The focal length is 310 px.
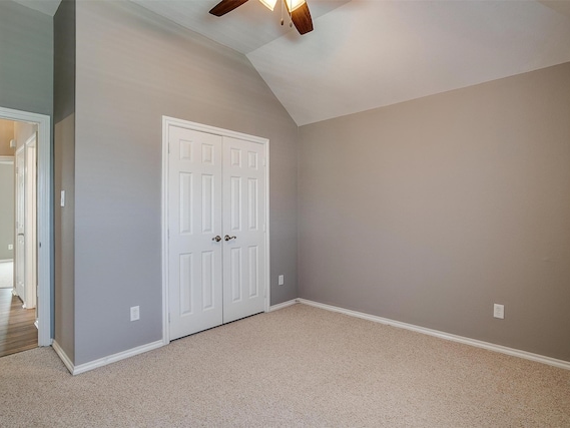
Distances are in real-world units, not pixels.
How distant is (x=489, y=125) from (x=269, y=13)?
2192 millimetres

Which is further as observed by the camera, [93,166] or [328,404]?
[93,166]

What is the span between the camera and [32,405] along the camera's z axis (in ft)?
6.38

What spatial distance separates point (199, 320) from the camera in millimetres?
3126

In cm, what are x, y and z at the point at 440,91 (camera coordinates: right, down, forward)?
(152, -119, 300)

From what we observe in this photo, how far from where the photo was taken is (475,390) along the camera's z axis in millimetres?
2102

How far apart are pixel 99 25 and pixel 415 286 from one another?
144 inches

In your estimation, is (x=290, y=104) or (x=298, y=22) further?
(x=290, y=104)

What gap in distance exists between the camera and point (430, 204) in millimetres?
3099

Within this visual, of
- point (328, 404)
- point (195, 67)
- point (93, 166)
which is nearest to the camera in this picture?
point (328, 404)

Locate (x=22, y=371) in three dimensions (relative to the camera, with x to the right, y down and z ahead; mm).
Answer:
(-1994, 1196, 2367)

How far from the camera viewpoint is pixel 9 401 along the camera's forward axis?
1987 mm

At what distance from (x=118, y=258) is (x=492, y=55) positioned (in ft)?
11.5

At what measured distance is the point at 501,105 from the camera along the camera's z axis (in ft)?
8.84

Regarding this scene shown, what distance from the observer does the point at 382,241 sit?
11.3ft

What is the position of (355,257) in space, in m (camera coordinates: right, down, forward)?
(0.84, 0.51, 3.66)

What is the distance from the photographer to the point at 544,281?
2.51 metres

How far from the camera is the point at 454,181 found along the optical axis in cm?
295

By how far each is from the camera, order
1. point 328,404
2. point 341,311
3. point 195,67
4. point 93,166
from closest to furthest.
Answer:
point 328,404, point 93,166, point 195,67, point 341,311

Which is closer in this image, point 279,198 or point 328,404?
point 328,404

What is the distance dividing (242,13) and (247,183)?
167cm

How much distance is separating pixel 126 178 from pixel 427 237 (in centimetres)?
286

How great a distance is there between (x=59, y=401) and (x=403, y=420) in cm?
214
